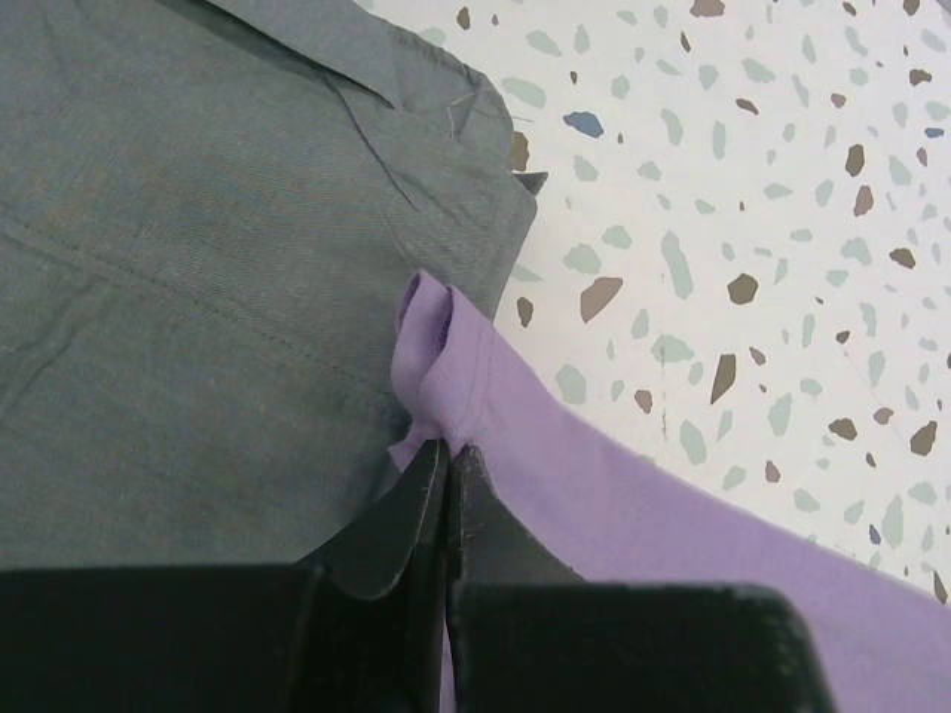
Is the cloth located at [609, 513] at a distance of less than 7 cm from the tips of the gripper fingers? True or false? False
